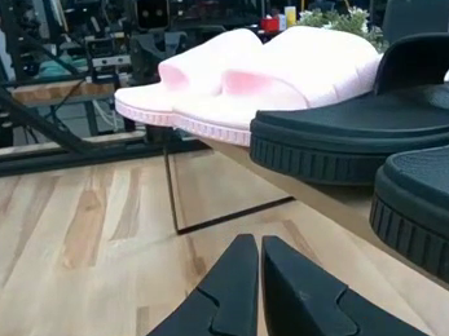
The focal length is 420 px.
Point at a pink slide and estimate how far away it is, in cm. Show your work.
Pixel: (312, 70)
Opposite edges: (178, 126), (368, 42)
Apparent size = sqrt((368 - 178)**2 + (126 - 42)**2) = 208 px
Physical size ~ 13.7 cm
Depth = focal length * physical size / apparent size = 420 * 13.7 / 208 = 27.7 cm
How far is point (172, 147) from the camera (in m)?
0.760
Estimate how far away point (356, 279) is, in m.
0.376
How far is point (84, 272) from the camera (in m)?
0.424
